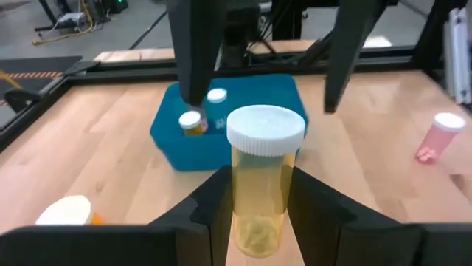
If the round white cap at (264, 126) tows the white-capped yellowish medicine bottle at (190, 117) behind it, which way is the pair heading in the image, right or left?
(1) right
(2) left
=> 1
A curtain drawn across the picture starting from the right side would cover which first, the white-capped yellowish medicine bottle at (190, 117) or the round white cap at (264, 126)?
(1) the white-capped yellowish medicine bottle
(2) the round white cap
=> 2
In a per-half count of items, which half's total, right or left, does the small pink bottle at (450, 123) add to?
(1) left
(2) right
=> 2
If a lamp at the camera lit two equally pale objects, which would get less light, the round white cap at (264, 126) or the white-capped yellowish medicine bottle at (190, 117)?
(1) the white-capped yellowish medicine bottle
(2) the round white cap
=> 1
